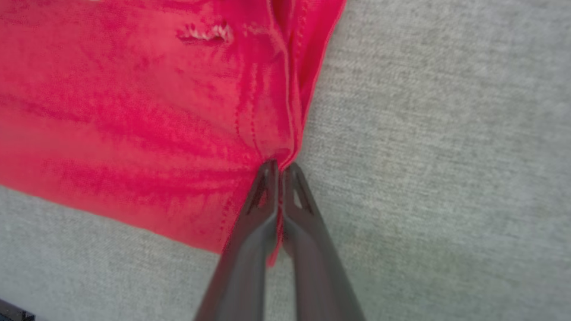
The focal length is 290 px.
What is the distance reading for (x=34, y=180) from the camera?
11.1 centimetres

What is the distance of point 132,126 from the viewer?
9.9 cm

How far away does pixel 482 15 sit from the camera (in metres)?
0.079

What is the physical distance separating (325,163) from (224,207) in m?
0.038

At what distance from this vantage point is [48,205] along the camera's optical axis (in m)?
0.115

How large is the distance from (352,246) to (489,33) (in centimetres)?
7.5

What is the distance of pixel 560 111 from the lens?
0.270ft

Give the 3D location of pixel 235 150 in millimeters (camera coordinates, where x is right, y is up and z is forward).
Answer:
(-17, 3, 96)

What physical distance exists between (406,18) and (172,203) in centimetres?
9.7

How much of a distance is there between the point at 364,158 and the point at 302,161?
19 mm

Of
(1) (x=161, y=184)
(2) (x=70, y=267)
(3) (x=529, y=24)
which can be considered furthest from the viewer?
(2) (x=70, y=267)

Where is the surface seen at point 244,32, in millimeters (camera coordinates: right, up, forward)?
(-12, 39, 85)

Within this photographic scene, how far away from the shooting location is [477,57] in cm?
8.2

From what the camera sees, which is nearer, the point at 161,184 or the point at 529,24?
the point at 529,24

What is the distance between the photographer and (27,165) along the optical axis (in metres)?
0.109

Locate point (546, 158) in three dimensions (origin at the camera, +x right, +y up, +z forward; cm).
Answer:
(7.5, 0.1, 8.6)

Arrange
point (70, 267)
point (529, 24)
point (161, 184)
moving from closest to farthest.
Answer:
point (529, 24) → point (161, 184) → point (70, 267)

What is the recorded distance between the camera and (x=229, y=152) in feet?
0.317

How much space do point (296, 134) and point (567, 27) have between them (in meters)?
0.079

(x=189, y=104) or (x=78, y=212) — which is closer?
(x=189, y=104)

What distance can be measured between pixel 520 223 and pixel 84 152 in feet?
0.487

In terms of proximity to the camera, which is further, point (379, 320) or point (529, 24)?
point (379, 320)

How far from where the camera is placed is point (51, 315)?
0.138 m
